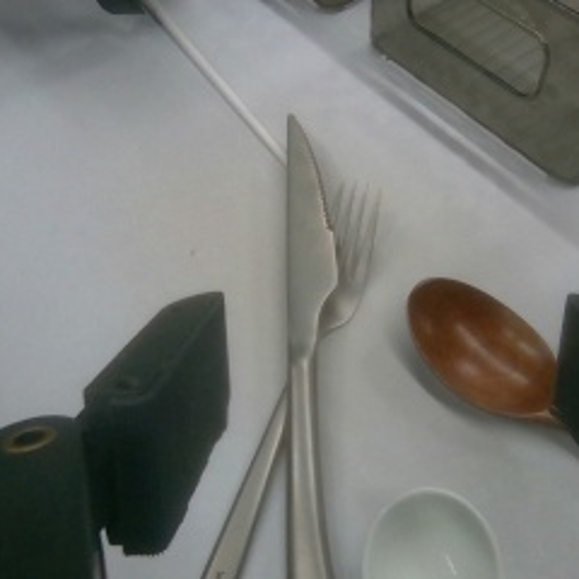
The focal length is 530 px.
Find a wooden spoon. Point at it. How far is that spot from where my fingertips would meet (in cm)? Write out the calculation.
Where the fingertips would meet: pixel (385, 320), depth: about 11.2 cm
Wooden spoon: pixel (474, 351), depth: about 19.1 cm
Ahead = object depth - fingertip depth = 19.1 - 11.2 = 7.9 cm
Right of the fingertips: about 3.8 cm
Down from the fingertips: about 1.6 cm
Straight-line distance = sqrt(ahead^2 + right^2 + down^2) = sqrt(7.9^2 + 3.8^2 + 1.6^2) = 8.9 cm
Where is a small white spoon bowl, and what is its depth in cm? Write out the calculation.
Pixel: (430, 536)
Edge pixels: (370, 533), (490, 533)
Span in the image = 490 - 370 = 120 px
True span: about 3.7 cm
Distance from the camera = focal length * true span / span in the image = 530 * 3.7 / 120 = 16.3 cm
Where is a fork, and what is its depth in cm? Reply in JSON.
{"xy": [353, 223], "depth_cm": 24.4}
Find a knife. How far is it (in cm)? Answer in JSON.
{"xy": [307, 278], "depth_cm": 21.1}
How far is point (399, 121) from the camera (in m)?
0.28
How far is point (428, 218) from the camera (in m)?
0.24
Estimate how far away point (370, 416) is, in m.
0.20
